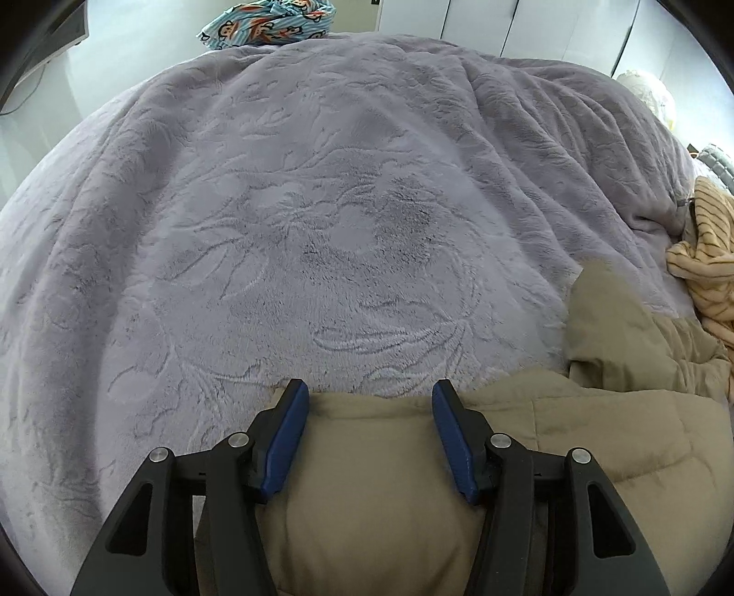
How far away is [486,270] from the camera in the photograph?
0.487 ft

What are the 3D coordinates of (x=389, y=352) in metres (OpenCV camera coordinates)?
(0.008, 0.017, 0.121)

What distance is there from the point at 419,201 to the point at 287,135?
0.116 metres

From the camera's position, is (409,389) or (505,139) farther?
(505,139)

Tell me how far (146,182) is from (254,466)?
204 mm

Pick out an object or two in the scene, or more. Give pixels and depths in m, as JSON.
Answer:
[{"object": "lilac plush blanket", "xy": [298, 239], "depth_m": 0.142}]

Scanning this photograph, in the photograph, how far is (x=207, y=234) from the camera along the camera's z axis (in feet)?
0.452

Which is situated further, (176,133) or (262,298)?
(176,133)

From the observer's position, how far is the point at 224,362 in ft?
0.360

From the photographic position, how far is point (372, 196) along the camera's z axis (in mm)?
159

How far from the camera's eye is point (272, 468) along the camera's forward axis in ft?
0.222

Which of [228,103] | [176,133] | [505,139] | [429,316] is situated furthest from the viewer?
[505,139]

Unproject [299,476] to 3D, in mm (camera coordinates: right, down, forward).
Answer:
(-24, 56, 83)

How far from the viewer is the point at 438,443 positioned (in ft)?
0.301

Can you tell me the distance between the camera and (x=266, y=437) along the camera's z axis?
0.076 meters

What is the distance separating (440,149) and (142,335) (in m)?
0.239

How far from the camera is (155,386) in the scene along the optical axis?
98 mm

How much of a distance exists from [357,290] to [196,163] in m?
0.166
